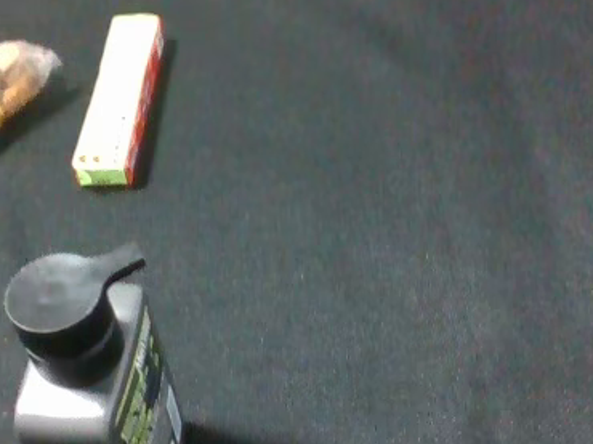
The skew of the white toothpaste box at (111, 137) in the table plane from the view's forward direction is 8°.
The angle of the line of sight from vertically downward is 42°.
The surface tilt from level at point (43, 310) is 2°.
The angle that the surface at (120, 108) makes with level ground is 1°.
